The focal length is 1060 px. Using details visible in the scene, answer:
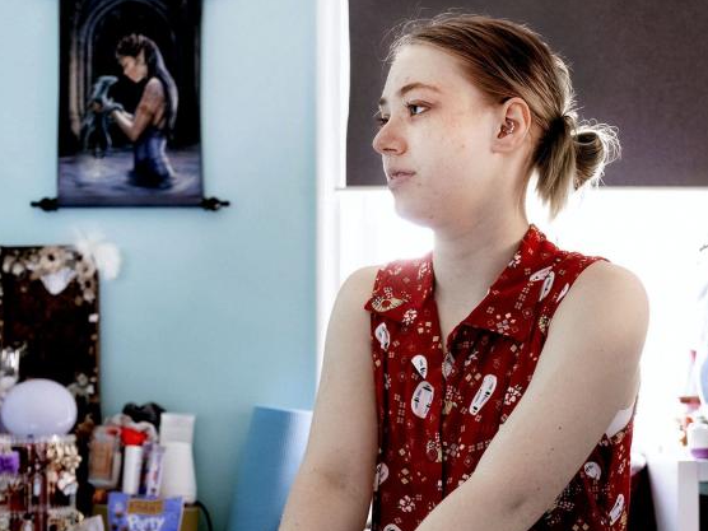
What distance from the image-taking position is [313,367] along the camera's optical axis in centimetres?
277

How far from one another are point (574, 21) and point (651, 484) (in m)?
1.20

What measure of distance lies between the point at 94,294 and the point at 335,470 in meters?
1.61

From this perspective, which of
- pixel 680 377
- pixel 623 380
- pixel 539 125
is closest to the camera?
pixel 623 380

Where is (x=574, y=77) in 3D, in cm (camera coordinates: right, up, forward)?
(57, 49, 273)

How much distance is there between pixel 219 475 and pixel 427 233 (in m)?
0.83

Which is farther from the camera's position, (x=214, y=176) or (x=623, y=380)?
(x=214, y=176)

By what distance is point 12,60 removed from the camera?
2867mm

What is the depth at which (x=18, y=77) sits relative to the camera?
2864 millimetres

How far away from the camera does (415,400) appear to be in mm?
1279

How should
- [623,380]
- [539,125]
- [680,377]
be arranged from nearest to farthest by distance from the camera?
[623,380] < [539,125] < [680,377]

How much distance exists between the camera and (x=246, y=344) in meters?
2.79

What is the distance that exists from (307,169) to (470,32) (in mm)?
1503

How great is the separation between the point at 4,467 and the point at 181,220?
773 millimetres

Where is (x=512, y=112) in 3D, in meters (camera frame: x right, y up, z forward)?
(0.20, 0.19, 1.32)

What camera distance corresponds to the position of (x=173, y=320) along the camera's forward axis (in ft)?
9.19

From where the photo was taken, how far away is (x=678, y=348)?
2701mm

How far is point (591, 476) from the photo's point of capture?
121cm

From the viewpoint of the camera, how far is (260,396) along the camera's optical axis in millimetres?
2774

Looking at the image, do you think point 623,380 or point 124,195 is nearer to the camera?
point 623,380

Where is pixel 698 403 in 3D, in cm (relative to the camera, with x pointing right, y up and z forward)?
(82, -33, 246)

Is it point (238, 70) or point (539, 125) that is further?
point (238, 70)

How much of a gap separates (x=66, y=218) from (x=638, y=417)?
1.57 metres
